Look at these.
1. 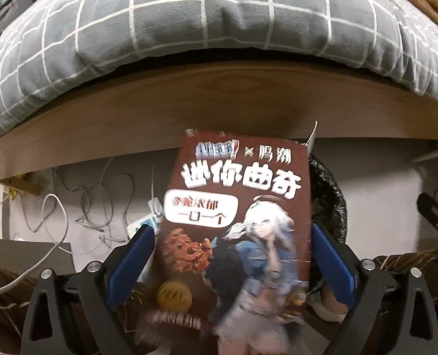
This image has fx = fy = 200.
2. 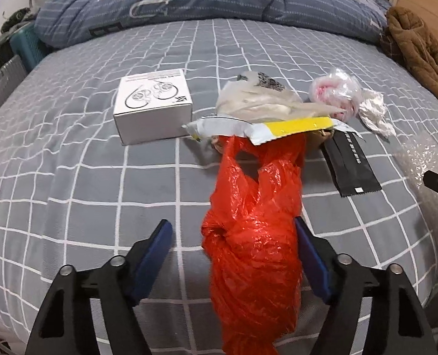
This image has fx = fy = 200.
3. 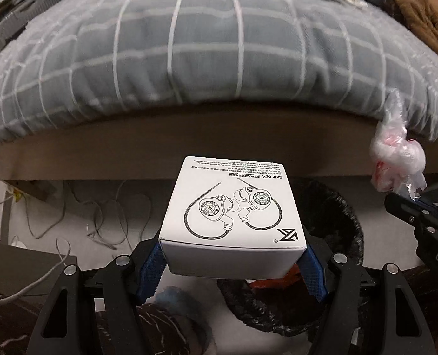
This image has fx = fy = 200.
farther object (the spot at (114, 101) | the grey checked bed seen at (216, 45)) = spot at (114, 101)
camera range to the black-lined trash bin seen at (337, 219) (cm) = 33.9
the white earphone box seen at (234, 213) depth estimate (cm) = 9.8
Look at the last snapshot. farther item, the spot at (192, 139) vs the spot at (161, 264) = spot at (192, 139)
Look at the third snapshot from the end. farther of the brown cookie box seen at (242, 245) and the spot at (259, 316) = brown cookie box seen at (242, 245)
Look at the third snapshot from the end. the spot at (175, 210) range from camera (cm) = 11.1
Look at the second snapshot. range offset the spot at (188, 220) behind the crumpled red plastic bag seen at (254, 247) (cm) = 6.4
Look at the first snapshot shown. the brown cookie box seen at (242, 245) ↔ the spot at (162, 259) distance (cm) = 4.4
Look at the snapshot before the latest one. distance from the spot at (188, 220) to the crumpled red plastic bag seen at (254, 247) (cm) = 7.4
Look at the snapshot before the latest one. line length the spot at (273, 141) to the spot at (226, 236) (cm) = 6.7
